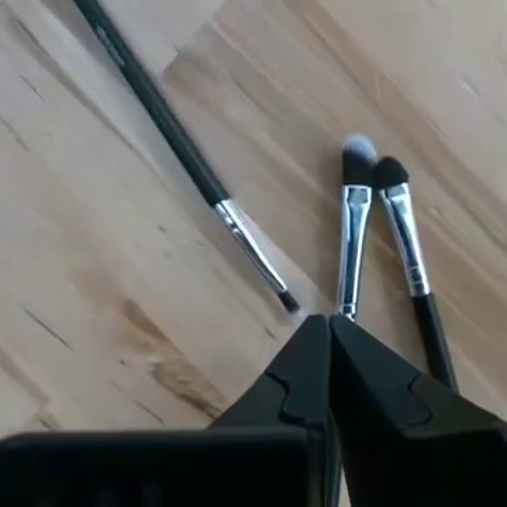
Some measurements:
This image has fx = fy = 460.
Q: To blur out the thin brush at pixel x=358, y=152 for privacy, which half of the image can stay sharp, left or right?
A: left
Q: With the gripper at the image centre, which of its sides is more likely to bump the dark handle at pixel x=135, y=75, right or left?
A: left
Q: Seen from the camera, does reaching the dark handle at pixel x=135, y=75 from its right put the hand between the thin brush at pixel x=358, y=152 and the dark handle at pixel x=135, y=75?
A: yes
